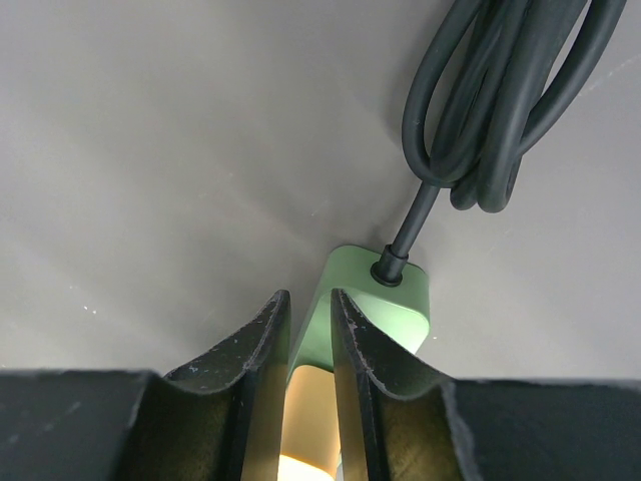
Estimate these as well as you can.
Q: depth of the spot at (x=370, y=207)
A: 15.8 cm
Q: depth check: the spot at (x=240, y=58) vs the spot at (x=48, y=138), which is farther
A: the spot at (x=48, y=138)
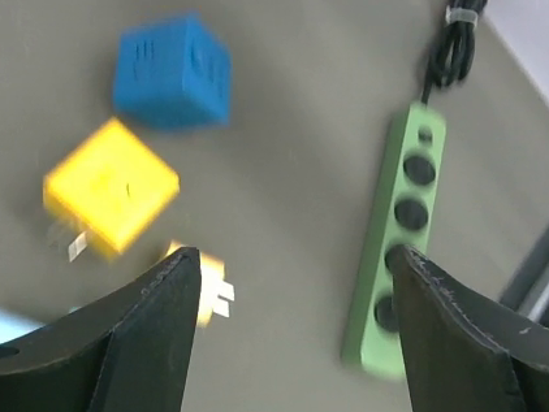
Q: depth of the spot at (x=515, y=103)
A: 58.7 cm
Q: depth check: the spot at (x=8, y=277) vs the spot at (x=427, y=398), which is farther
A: the spot at (x=8, y=277)
